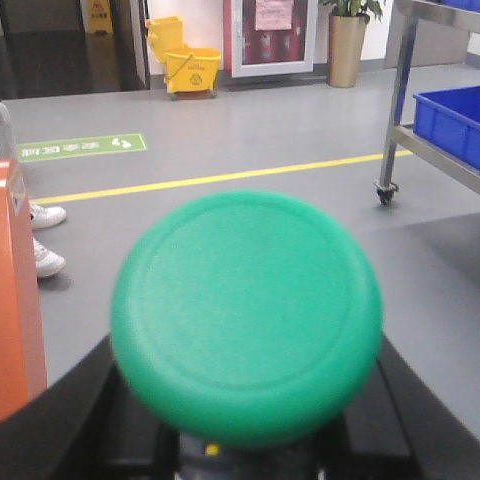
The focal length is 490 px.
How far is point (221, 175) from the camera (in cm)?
261.4
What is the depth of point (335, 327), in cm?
7.4
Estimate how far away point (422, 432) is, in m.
0.078
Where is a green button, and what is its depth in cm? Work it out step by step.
Location: (244, 315)
Edges: (119, 275), (375, 360)
Apparent span = sqrt((375 - 119)^2 + (360 - 275)^2) = 270 px
Actual span: about 4.3 cm
Depth = focal length * actual span / apparent span = 490 * 4.3 / 270 = 7.8 cm
